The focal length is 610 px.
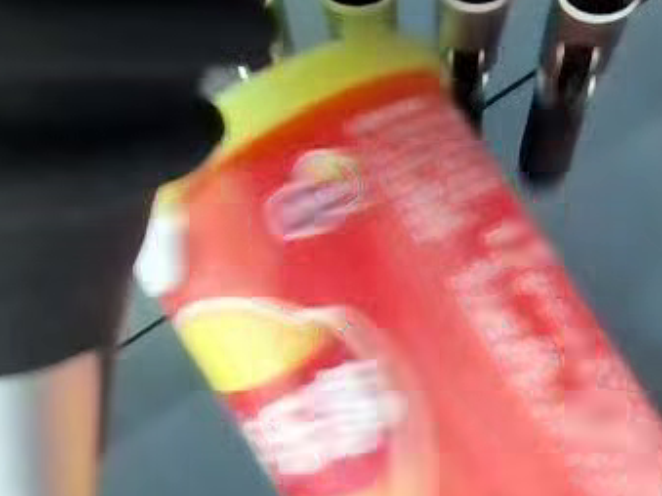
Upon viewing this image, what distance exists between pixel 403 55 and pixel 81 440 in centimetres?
7.0

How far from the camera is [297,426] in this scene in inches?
3.66

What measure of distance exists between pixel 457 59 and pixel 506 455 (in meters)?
0.086

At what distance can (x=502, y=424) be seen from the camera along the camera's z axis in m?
0.086

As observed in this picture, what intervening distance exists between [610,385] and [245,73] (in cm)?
7.0

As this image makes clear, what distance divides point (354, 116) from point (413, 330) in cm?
3.3

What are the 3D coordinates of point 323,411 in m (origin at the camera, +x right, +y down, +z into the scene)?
(-0.001, 0.024, 0.092)

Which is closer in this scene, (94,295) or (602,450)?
(94,295)

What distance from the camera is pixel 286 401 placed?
93 millimetres

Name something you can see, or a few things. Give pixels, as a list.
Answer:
- red can (459, 411)

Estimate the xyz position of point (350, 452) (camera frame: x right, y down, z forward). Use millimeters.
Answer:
(3, 30, 91)

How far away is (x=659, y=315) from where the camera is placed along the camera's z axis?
0.234 m

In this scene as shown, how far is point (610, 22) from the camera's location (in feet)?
0.345

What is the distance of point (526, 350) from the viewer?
0.088 m

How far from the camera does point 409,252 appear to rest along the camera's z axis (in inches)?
3.54

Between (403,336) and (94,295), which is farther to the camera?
(403,336)

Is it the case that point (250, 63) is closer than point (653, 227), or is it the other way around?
point (250, 63)

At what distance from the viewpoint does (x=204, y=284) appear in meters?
0.095
